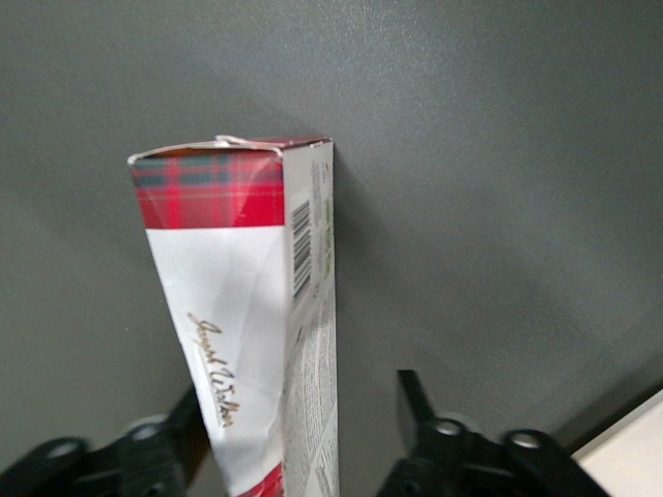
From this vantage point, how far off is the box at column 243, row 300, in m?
0.100 m
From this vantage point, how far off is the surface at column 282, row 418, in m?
0.114 m
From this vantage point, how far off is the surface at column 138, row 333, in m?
0.234 m
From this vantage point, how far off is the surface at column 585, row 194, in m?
0.183 m
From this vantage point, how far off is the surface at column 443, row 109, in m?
0.181 m
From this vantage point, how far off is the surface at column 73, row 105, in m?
0.203 m
